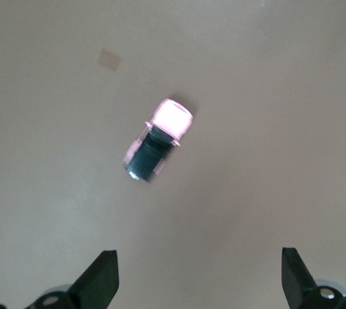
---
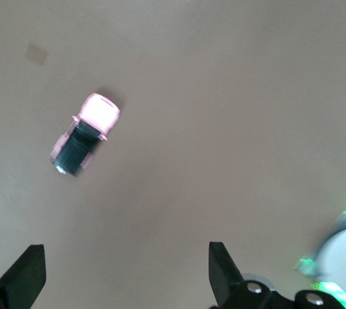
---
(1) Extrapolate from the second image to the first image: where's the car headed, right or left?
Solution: Right.
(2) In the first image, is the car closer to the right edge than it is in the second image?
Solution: Yes.
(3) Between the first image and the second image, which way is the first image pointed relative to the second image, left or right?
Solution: Left.
